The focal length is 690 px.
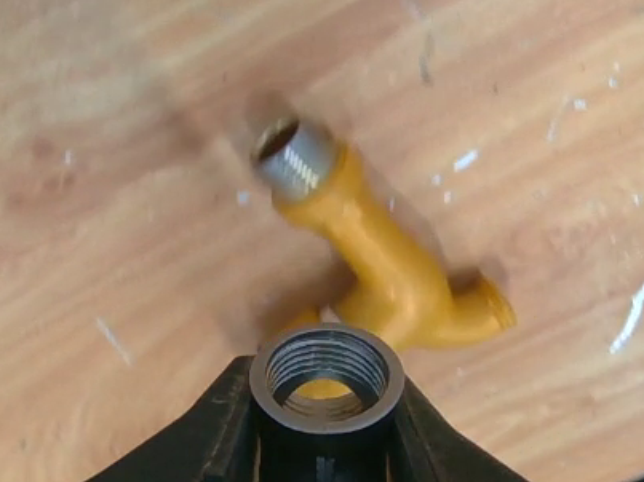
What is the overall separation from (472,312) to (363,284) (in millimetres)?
42

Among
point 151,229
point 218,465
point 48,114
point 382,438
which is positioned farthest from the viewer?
point 151,229

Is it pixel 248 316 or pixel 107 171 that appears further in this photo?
pixel 248 316

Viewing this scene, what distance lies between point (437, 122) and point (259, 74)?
55 mm

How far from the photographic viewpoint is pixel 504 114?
21.2cm

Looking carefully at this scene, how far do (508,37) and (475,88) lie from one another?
0.054 ft

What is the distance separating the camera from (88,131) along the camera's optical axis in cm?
19.6

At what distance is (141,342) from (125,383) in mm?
21

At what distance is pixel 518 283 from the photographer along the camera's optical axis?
0.250 m

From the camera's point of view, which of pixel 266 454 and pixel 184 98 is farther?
pixel 184 98

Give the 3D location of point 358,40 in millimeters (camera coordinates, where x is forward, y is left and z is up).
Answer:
(194, -10, 54)

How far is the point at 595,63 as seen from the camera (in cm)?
20.8

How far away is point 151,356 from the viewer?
0.242 m

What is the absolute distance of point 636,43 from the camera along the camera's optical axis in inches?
8.13

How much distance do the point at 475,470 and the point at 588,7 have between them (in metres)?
0.156

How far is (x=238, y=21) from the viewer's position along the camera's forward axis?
0.610 ft

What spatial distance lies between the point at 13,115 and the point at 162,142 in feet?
0.130

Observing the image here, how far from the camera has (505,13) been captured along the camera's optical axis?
196 mm

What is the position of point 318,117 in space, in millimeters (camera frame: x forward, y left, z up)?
(204, 1, 35)

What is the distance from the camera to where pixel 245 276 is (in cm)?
23.0

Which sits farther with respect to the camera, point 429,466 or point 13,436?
point 13,436

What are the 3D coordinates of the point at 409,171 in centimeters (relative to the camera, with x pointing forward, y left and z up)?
(21.8, -2.7, 2.1)

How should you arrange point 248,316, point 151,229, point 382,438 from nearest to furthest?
point 382,438, point 151,229, point 248,316
